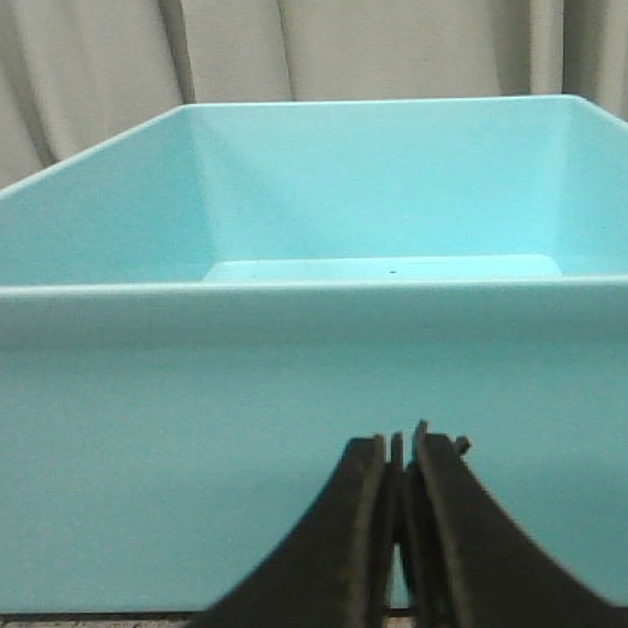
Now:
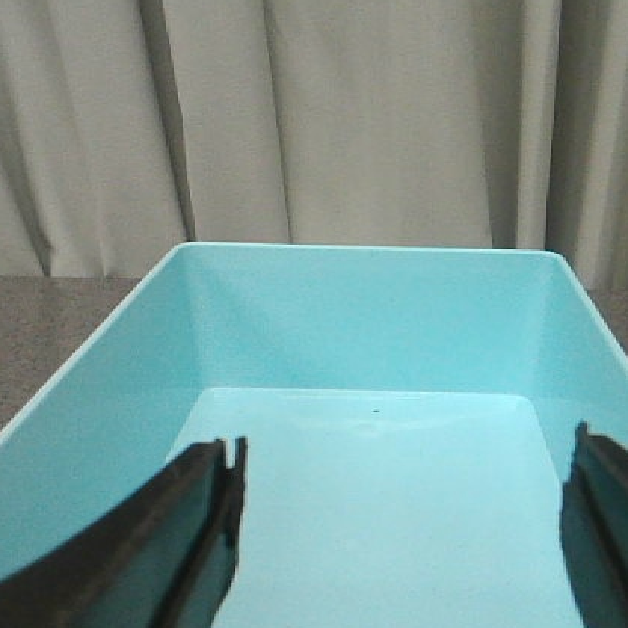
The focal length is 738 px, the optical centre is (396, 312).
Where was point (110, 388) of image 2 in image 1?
[116, 209]
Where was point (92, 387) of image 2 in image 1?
[96, 197]
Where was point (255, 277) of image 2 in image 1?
[263, 138]
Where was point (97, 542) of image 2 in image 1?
on the gripper
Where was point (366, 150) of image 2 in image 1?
[372, 44]
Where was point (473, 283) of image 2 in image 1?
[489, 133]
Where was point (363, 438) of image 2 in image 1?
hidden
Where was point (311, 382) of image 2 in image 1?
[325, 253]
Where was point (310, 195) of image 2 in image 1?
[317, 96]
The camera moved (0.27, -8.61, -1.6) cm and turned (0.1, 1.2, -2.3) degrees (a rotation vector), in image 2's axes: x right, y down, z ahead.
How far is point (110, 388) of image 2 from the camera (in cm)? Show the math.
In image 1: (116, 209)
Lens distortion: small
With the camera's turn undone = (116, 209) rotated by (-0.1, -1.2, 2.3) degrees = (103, 198)
Shift in y = 198 − 388 = -190 px
Pixels from centre = 198 − 312 = -114 px
Depth = (focal length × move down − pixels from centre × move ahead) ÷ shift = (738 × (-8.61) − (-114) × (-1.6)) ÷ (-190) = (-6354.18 − 182.4) ÷ (-190) = -6536.58 ÷ (-190) = 34.4 cm
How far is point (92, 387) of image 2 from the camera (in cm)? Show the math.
In image 1: (96, 197)
Lens distortion: small
With the camera's turn undone = (96, 197) rotated by (-0.1, -1.2, 2.3) degrees = (83, 185)
Shift in y = 185 − 387 = -202 px
Pixels from centre = 185 − 312 = -127 px
Depth = (focal length × move down − pixels from centre × move ahead) ÷ shift = (738 × (-8.61) − (-127) × (-1.6)) ÷ (-202) = (-6354.18 − 203.2) ÷ (-202) = -6557.38 ÷ (-202) = 32.5 cm
